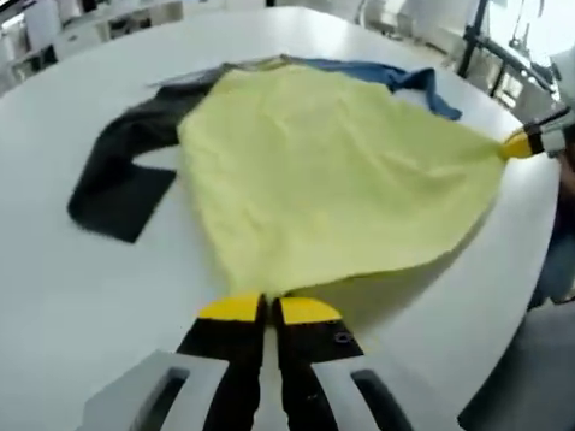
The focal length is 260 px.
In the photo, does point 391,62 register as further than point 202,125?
Yes

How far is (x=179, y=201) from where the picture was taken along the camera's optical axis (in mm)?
214

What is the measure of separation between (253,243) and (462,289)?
0.183 m

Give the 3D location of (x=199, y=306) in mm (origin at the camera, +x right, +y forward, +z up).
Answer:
(-60, 163, -65)

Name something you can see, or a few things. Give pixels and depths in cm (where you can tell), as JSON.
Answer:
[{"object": "yellow garment", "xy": [319, 161], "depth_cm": 23.3}, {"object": "white table", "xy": [16, 265]}]

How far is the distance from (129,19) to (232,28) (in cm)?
405.9

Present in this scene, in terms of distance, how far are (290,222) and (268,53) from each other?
0.419 m

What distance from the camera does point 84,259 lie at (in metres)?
0.168

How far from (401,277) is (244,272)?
116 millimetres

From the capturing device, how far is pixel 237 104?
300 millimetres

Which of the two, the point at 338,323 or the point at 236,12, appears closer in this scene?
the point at 338,323

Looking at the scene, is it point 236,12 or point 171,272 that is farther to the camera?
point 236,12

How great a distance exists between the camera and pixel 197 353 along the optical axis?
7.1 centimetres

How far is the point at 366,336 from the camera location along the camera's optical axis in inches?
6.23

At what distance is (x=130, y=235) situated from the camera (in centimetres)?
18.7

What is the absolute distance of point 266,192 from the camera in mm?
208

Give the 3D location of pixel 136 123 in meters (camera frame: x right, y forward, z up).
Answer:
(-0.178, 0.249, 0.105)

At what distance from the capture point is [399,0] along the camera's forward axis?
2740mm
